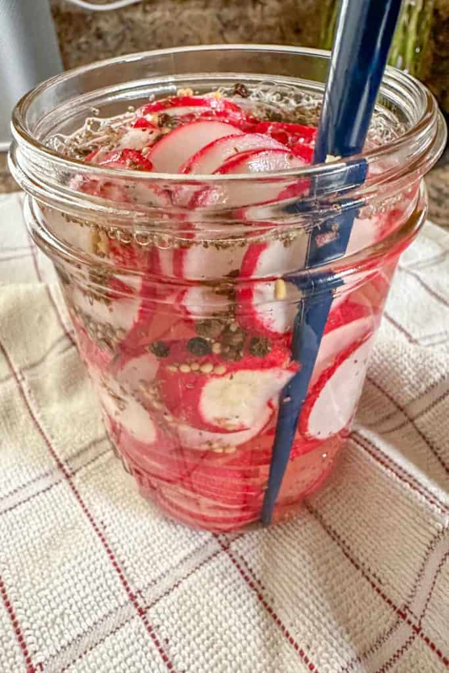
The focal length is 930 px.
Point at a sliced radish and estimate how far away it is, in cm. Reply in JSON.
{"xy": [221, 387], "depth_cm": 20.0}
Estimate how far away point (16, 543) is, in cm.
23.5
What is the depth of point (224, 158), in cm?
19.2
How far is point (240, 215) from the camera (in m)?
0.17
